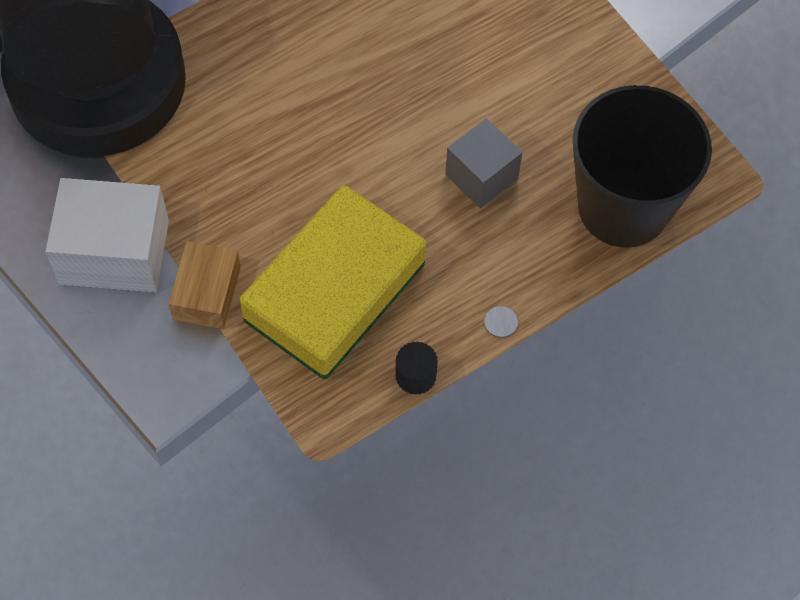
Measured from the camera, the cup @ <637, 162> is 107.4 centimetres away.
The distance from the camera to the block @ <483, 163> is 104.6 centimetres.
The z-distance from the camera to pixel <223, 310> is 101.6 centimetres.
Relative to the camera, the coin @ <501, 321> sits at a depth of 103.3 centimetres.
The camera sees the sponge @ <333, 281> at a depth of 100.9 centimetres.
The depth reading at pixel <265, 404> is 169.6 centimetres.
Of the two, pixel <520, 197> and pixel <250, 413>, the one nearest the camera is pixel <520, 197>.
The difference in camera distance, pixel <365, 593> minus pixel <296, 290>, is 60.2 centimetres.
